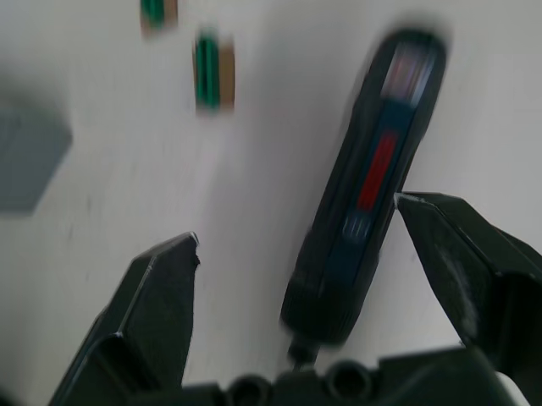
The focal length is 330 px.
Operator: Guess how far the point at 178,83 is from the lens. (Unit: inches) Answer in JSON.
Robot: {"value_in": 8.0}
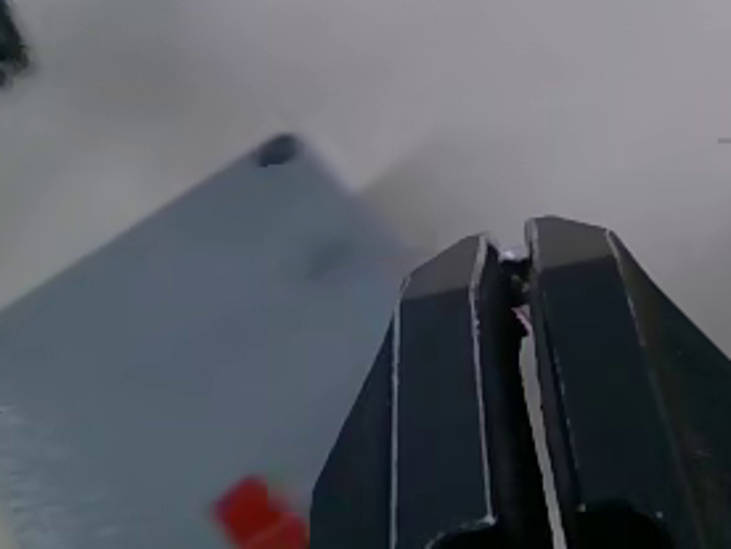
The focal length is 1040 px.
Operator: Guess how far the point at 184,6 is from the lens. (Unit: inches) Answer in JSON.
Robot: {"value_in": 11.5}
